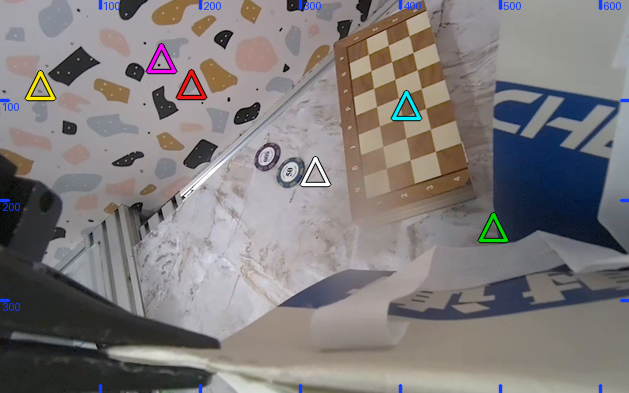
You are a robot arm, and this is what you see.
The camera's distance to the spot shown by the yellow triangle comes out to forty-eight centimetres.
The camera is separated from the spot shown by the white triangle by forty-five centimetres.
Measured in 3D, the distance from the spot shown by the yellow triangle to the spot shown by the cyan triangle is forty-four centimetres.
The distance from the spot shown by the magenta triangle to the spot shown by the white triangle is twenty-five centimetres.
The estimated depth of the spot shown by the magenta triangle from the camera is fifty-one centimetres.
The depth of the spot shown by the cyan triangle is thirty-eight centimetres.
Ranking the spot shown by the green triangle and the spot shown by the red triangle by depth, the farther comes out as the spot shown by the red triangle.
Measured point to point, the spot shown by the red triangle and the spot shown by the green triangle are forty-five centimetres apart.
